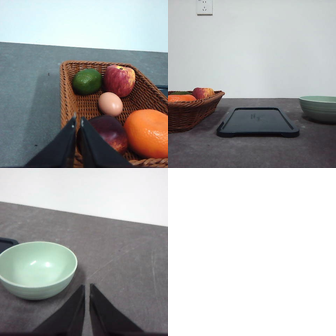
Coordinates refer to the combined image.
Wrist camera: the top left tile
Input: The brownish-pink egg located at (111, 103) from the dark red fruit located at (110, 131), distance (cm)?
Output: 9.7 cm
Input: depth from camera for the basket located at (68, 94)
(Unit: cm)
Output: 28.5 cm
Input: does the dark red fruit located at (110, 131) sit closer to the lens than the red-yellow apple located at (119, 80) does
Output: Yes
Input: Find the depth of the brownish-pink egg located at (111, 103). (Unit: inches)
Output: 11.7 in
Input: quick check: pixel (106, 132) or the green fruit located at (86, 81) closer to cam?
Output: Pixel (106, 132)
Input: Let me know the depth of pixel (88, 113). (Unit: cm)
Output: 32.1 cm
